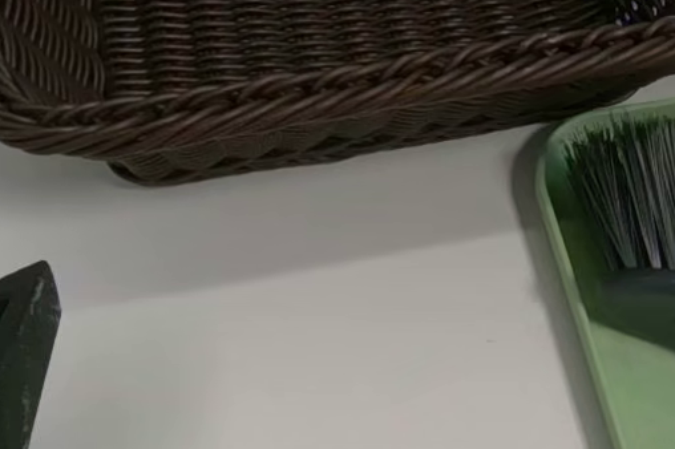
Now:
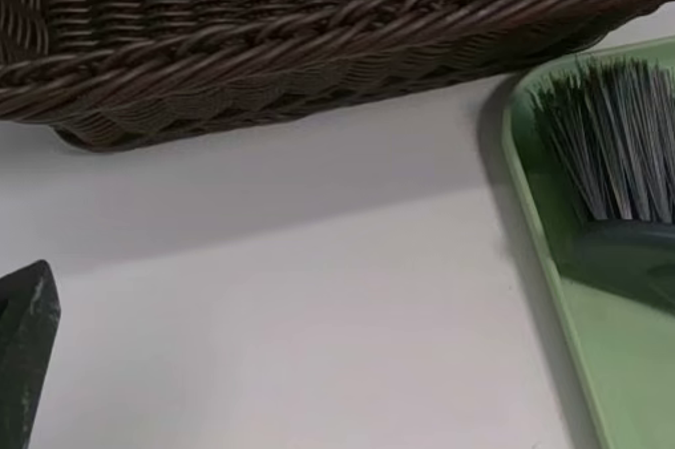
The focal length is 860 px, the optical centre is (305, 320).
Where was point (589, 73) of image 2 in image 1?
[622, 128]
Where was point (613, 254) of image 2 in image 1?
[641, 301]
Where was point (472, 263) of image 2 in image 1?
[504, 304]
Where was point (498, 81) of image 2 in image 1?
[533, 130]
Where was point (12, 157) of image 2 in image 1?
[65, 187]
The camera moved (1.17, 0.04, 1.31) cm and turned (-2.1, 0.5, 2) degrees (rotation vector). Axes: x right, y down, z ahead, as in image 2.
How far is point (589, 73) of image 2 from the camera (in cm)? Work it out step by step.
Same point in image 1: (622, 128)
Lens distortion: small
Corrected for the turn = (622, 128) rotated by (2.1, -0.5, -2) degrees = (609, 84)
Shift in x = 609 - 589 = 20 px
Pixels from centre = 609 - 305 = 304 px
Depth = (focal length · move right - pixels from centre · move ahead) / shift = (860 · 1.17 - 304 · 1.31) / 20 = (1006.2 - 398.24) / 20 = 607.96 / 20 = 30.4 cm
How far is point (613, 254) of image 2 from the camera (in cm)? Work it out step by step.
Same point in image 1: (641, 301)
Lens distortion: small
Corrected for the turn = (641, 301) rotated by (2.1, -0.5, -2) degrees = (632, 258)
Shift in x = 632 - 613 = 19 px
Pixels from centre = 632 - 305 = 327 px
Depth = (focal length · move right - pixels from centre · move ahead) / shift = (860 · 1.17 - 327 · 1.31) / 19 = (1006.2 - 428.37) / 19 = 577.83 / 19 = 30.4 cm
